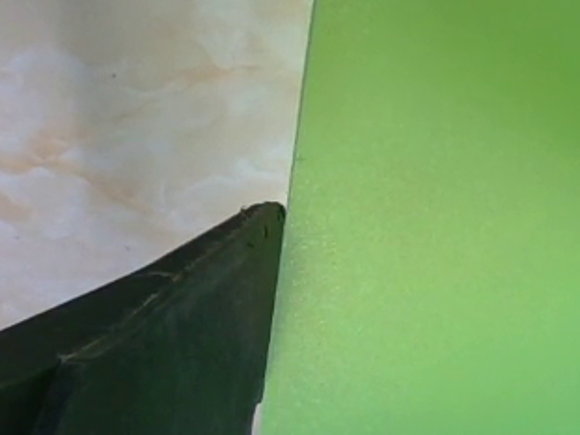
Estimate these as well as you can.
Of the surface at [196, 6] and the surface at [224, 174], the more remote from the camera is the surface at [224, 174].
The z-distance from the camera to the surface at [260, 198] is 23.7 centimeters.
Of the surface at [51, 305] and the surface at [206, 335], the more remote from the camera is the surface at [51, 305].
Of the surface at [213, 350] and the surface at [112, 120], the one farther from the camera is the surface at [112, 120].
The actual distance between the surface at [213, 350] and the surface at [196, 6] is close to 10.3 centimeters.
